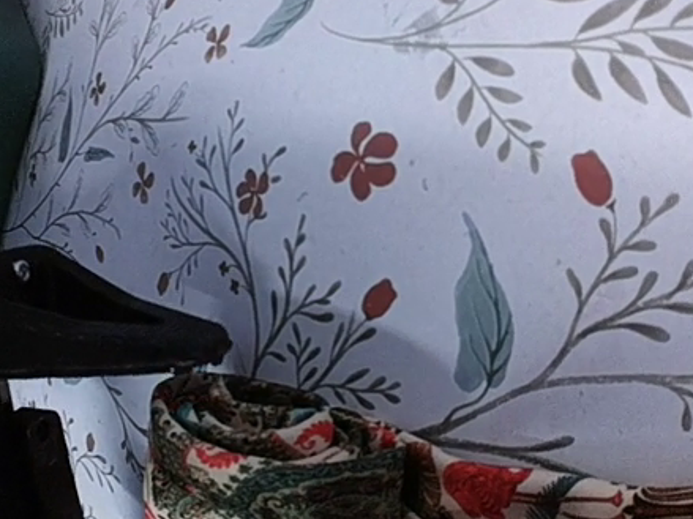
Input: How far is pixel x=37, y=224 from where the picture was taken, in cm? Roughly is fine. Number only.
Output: 25
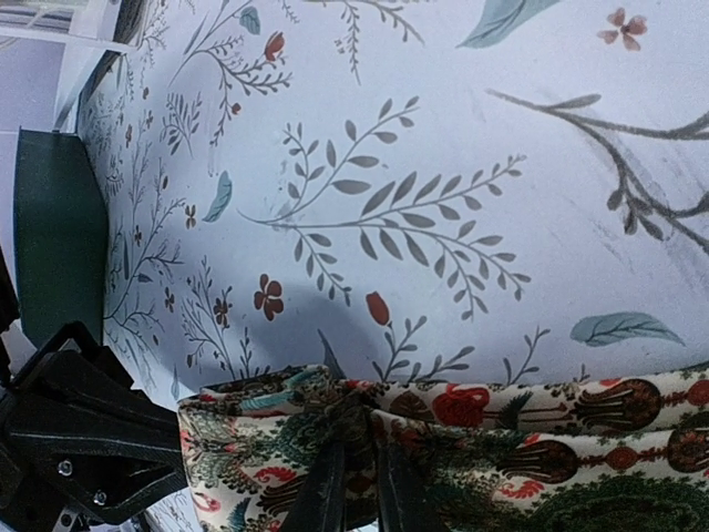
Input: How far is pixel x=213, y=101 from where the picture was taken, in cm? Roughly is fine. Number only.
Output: 15
